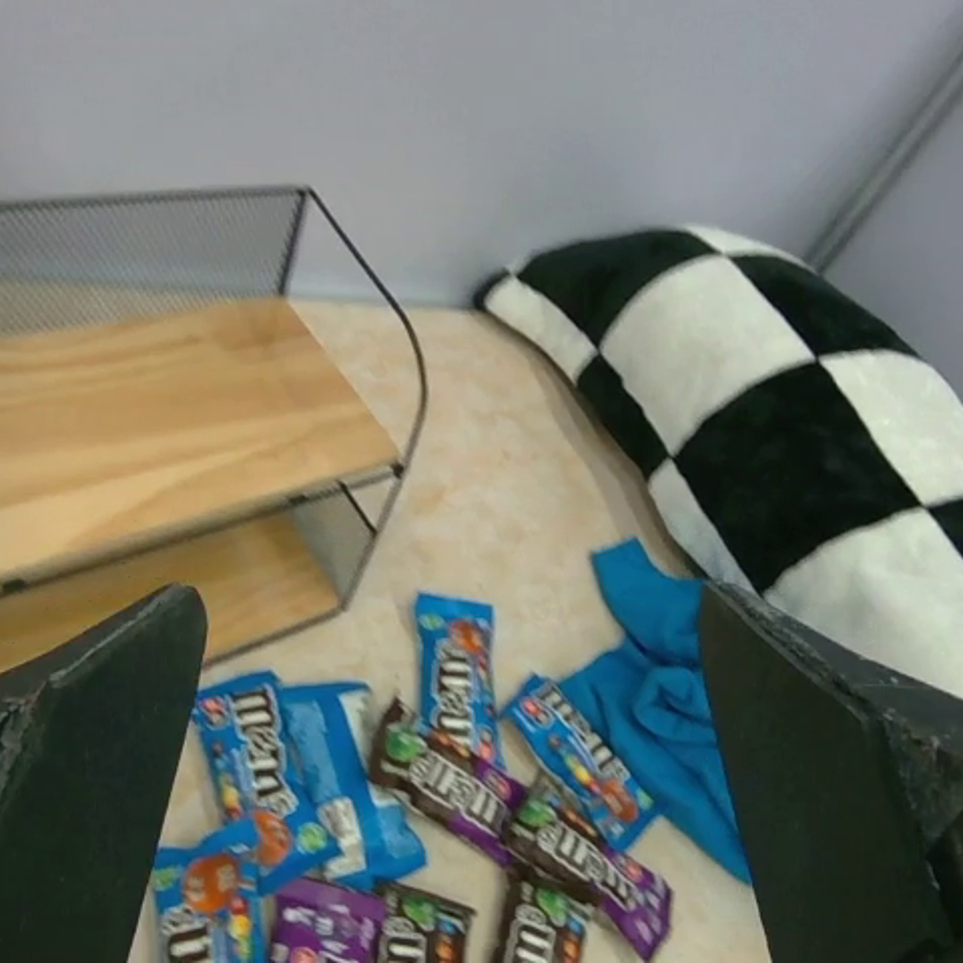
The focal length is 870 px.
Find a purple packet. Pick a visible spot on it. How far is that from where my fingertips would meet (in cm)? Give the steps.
Where the fingertips would meet: at (449, 594), depth ≈ 14.9 cm
Purple packet: at (426, 767), depth ≈ 54.3 cm
Ahead = object depth − fingertip depth = 54.3 − 14.9 = 39.4 cm
Right of the fingertips ≈ -1.5 cm
Down from the fingertips ≈ 16.0 cm
Distance = √(ahead² + right² + down²) = √(39.4² + (-1.5)² + 16.0²) = 42.6 cm
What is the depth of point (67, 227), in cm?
45.1
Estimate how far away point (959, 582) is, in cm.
62.5
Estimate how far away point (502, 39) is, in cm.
75.4
